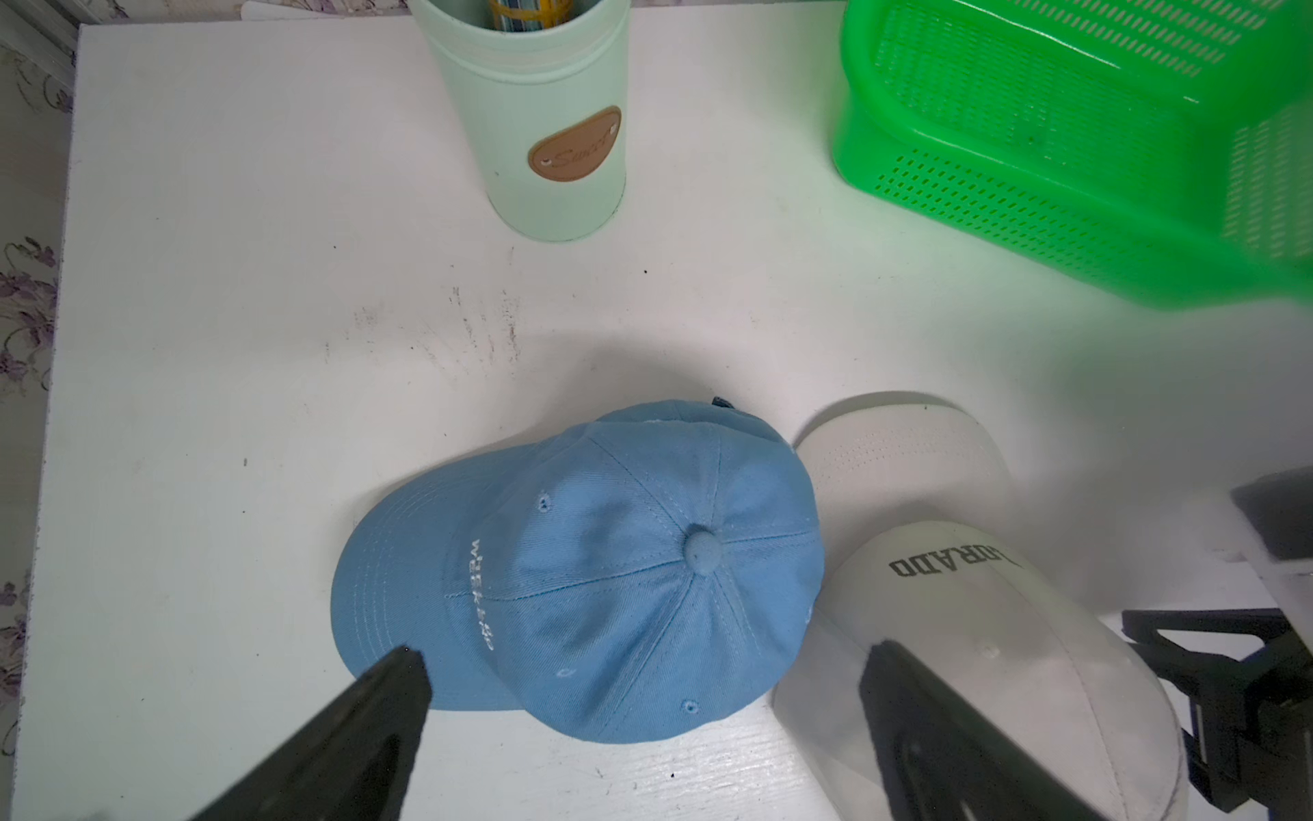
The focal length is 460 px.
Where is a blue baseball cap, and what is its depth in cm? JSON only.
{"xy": [595, 571], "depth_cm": 19.7}
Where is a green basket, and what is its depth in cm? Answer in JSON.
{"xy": [1101, 132], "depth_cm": 38.9}
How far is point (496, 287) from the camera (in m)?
0.331
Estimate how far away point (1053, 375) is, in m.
0.349
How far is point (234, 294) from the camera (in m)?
0.318
